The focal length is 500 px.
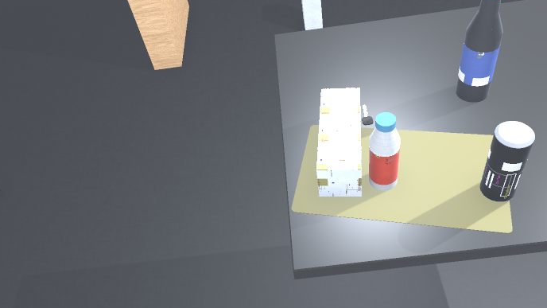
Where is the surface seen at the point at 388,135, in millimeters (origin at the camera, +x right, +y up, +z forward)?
(172, 27, 744)

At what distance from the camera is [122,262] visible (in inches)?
70.80

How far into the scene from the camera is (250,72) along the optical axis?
243.9 centimetres

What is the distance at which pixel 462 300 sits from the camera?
5.030 ft

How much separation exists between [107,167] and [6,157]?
0.513 m

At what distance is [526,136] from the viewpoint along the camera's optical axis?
69.2 centimetres

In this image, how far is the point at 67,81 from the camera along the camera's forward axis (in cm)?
258.8

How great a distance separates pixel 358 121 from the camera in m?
0.846

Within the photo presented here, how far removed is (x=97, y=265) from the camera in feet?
5.919

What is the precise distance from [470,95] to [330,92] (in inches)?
10.47

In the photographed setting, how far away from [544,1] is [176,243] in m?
1.367

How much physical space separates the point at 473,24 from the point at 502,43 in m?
0.246

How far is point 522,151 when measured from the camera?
691 millimetres

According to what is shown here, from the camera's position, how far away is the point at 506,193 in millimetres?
761

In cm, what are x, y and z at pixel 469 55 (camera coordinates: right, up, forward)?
(34.5, 17.3, 87.3)

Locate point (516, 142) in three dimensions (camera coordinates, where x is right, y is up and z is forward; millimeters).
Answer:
(337, 15, 686)

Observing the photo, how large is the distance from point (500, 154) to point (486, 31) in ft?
0.788

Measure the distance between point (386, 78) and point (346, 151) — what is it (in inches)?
11.19
